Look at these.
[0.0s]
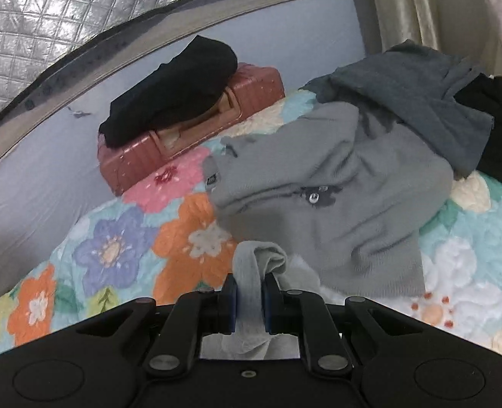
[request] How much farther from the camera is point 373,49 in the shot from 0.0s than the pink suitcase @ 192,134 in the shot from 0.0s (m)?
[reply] Approximately 0.406 metres
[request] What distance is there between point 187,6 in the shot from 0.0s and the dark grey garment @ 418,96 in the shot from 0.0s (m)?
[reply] Approximately 0.654 metres
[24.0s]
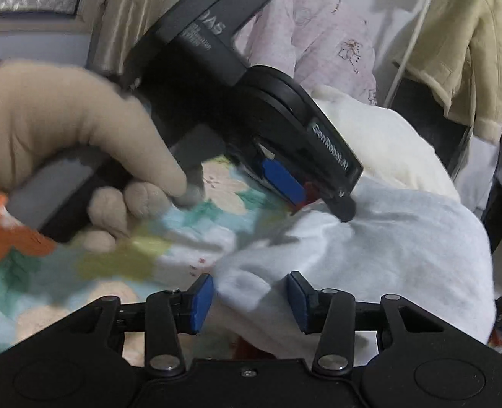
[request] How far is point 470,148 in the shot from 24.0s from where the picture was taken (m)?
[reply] Approximately 0.848 metres
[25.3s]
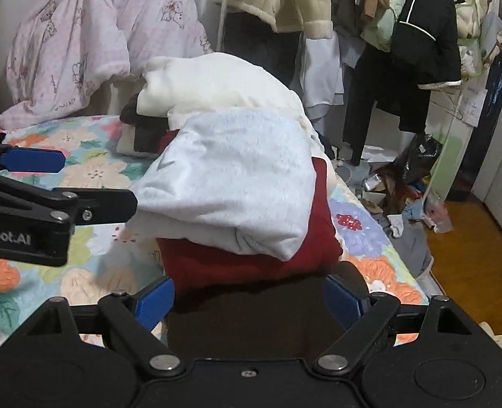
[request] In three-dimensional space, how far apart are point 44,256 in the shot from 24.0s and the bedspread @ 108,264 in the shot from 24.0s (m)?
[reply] Approximately 0.076 metres
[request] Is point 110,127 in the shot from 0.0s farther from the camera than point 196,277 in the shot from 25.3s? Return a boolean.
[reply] True
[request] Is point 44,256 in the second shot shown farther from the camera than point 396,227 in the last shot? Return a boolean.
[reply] False
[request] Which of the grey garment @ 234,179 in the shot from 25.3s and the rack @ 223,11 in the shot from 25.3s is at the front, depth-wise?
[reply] The grey garment
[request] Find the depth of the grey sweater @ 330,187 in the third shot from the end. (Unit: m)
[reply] Approximately 0.301 metres
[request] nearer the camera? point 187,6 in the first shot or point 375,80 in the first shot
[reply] Point 375,80 in the first shot
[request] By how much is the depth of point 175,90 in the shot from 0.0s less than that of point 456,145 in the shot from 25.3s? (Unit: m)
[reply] 1.178 metres
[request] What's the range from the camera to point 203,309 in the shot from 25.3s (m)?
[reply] Approximately 0.268 metres
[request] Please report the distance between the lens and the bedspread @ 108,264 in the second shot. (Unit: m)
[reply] Approximately 0.275 metres
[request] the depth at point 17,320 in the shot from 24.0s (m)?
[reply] Approximately 0.174 metres
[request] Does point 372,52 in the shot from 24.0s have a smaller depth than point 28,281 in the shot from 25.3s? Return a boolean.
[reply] False
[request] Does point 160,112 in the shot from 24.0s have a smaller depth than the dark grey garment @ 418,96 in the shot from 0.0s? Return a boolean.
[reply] True
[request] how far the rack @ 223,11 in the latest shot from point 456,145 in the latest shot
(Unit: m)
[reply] Approximately 1.789 metres
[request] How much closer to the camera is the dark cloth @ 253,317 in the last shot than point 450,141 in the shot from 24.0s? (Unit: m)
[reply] 0.623 metres
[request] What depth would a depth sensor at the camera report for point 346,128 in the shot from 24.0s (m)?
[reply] Approximately 0.429 metres
